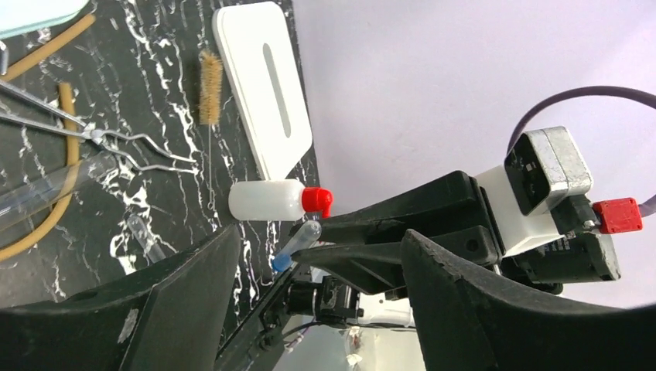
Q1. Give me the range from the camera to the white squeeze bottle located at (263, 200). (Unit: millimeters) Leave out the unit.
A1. 468

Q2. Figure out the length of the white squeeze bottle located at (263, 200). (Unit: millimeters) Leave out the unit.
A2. 152

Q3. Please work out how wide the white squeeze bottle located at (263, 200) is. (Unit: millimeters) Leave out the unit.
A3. 56

